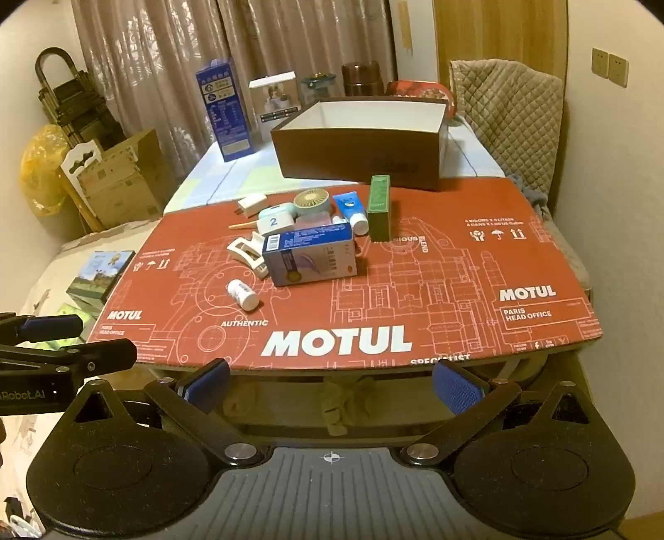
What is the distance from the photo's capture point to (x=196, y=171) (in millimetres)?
791

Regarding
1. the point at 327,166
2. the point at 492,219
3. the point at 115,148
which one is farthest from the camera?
the point at 115,148

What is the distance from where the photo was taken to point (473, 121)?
2.594ft

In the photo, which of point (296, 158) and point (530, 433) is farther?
point (296, 158)

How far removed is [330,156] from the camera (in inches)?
22.56

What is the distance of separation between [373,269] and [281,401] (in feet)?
1.54

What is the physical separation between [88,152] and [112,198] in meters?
0.42

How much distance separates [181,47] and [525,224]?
1923 mm

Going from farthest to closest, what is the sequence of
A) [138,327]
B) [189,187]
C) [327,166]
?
[189,187] > [327,166] > [138,327]

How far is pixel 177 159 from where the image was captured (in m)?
1.80

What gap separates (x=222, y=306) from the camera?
1.402ft

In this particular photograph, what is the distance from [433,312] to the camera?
1.196ft

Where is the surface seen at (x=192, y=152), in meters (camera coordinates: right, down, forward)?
(-0.927, -0.908, 1.797)

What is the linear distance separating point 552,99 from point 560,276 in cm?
78.9

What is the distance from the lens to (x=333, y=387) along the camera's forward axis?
0.69 metres

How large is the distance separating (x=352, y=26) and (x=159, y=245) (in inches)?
59.31

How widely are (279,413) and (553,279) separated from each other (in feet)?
2.15

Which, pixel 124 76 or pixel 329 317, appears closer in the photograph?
pixel 329 317

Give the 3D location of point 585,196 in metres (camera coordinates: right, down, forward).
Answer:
(0.871, -0.312, 0.762)

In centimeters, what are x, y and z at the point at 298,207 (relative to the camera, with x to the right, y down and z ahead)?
(-5.6, -13.8, 51.7)

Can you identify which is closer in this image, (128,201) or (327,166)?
(327,166)

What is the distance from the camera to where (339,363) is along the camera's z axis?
0.34 m

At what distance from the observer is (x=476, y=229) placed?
0.45m
